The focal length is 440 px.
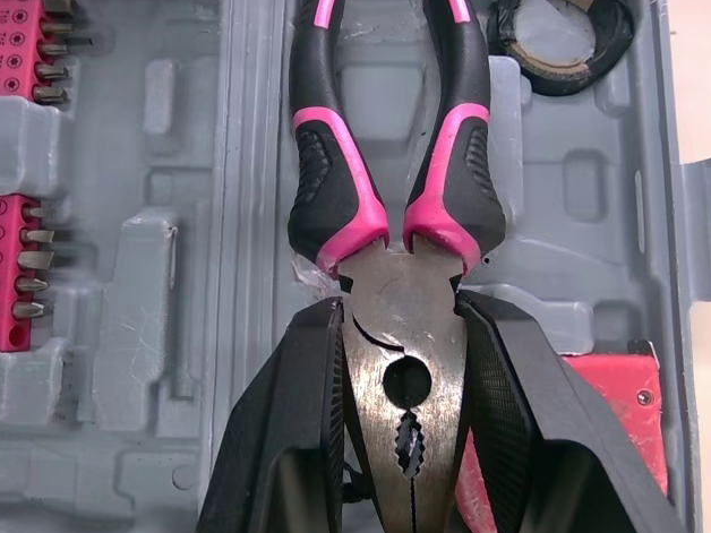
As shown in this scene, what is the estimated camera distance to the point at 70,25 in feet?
0.492

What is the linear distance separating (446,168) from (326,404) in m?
0.059

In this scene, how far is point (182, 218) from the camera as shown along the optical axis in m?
0.146

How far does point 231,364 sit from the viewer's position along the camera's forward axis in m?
0.138

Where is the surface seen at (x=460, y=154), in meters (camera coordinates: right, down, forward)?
(0.024, -0.025, 0.100)

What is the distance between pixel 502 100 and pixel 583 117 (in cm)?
2.9

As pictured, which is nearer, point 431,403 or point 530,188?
point 431,403

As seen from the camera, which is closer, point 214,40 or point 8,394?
point 8,394

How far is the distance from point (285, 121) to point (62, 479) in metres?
0.134

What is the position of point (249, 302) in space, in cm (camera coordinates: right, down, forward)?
(-3.3, 1.1, 13.9)

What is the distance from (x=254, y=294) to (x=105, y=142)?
0.075m

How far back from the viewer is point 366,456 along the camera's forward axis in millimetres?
78

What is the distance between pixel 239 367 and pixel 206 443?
2.6cm

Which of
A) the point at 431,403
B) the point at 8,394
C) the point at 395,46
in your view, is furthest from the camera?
the point at 395,46

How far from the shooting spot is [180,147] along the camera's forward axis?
150 millimetres

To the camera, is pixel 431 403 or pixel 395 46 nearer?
pixel 431 403

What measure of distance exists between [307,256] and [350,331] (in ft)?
0.067

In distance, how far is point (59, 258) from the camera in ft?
0.474

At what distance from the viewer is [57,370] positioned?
0.438 feet

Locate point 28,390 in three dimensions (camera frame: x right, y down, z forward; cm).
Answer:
(-9.9, 3.8, 13.2)

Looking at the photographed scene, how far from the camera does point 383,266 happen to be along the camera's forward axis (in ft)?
0.301

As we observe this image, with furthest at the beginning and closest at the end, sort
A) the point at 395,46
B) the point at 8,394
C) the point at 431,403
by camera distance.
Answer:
the point at 395,46 > the point at 8,394 > the point at 431,403

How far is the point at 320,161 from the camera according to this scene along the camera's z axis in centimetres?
10.0
